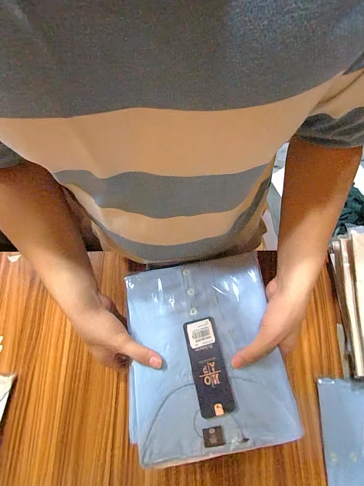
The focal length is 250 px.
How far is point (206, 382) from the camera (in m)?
0.345
